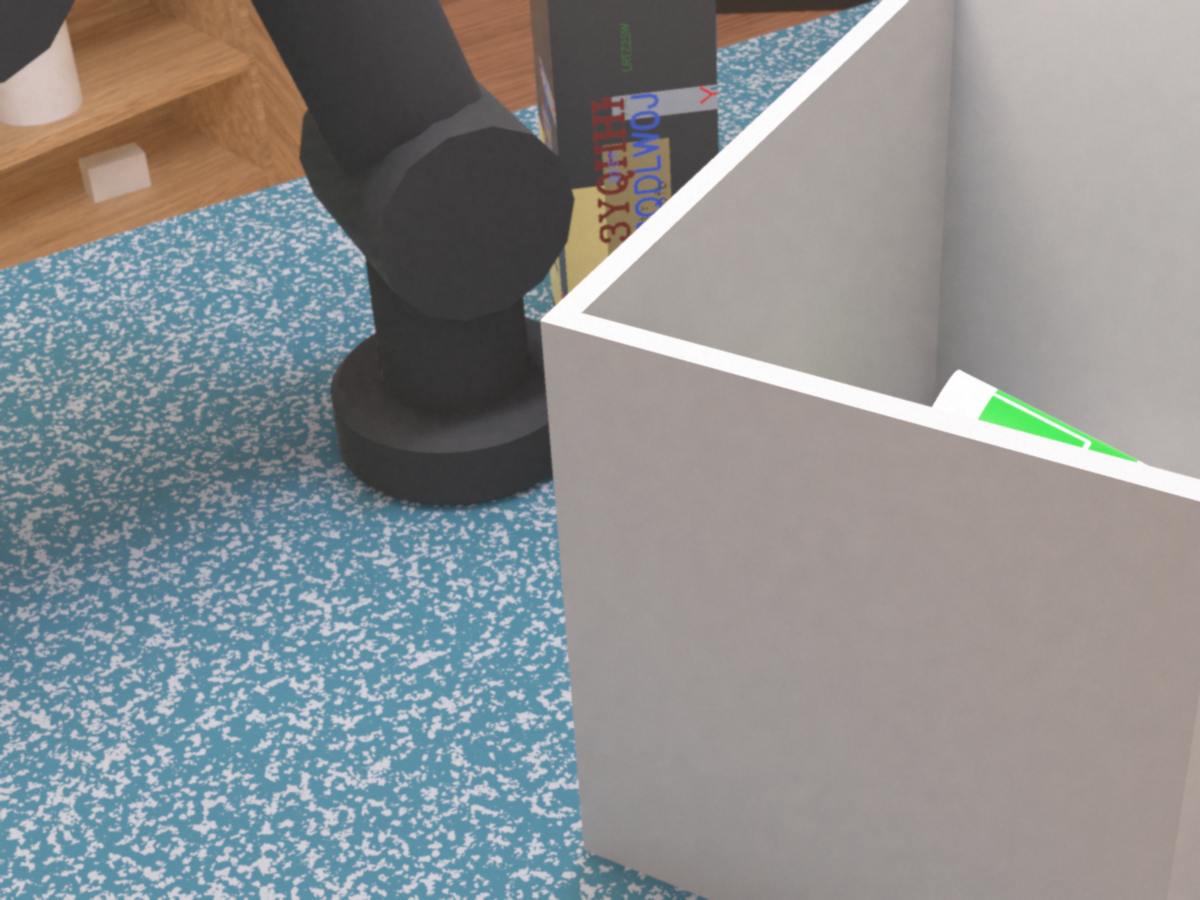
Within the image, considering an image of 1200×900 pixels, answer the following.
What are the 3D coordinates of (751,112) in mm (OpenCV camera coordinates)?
(86, -191, 1176)

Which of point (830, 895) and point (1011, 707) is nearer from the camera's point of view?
point (1011, 707)

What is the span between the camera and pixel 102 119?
206.3 cm

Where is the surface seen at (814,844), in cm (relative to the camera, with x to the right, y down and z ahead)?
(6.8, 12.6, 66.5)

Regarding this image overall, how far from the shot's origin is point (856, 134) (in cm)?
75.5

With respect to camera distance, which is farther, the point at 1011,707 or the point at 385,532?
the point at 385,532

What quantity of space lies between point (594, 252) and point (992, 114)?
190mm

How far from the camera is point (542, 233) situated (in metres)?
0.842

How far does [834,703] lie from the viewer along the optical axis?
624 millimetres

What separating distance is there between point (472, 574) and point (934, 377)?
22.2 cm

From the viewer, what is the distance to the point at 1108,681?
56.4 cm

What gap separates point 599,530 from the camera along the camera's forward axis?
2.088 feet

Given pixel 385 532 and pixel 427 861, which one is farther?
pixel 385 532

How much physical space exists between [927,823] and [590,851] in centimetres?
14.4

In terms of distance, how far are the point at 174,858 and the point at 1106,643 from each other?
35.0cm

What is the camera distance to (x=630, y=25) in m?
0.861

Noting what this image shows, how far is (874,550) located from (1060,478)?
6.6cm

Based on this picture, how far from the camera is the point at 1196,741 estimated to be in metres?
0.567

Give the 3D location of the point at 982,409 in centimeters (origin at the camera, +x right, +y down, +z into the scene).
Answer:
(13.0, -1.4, 70.9)

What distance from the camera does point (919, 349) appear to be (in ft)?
2.894

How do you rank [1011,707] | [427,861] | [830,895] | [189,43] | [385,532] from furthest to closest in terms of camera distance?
[189,43] → [385,532] → [427,861] → [830,895] → [1011,707]

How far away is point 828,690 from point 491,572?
0.261 metres

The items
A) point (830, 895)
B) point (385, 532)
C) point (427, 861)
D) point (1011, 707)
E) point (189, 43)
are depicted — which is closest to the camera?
point (1011, 707)
